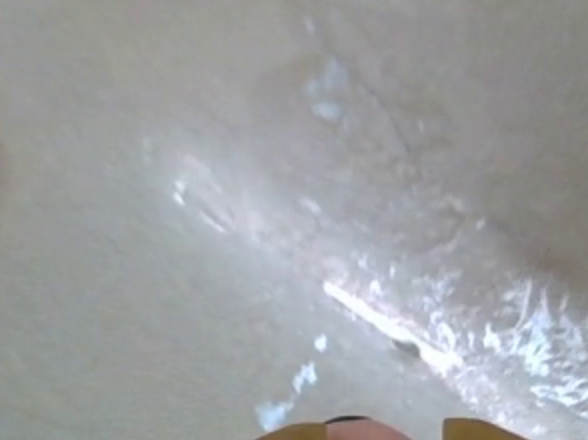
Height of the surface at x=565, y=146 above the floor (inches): 0.0
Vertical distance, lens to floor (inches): 5.0
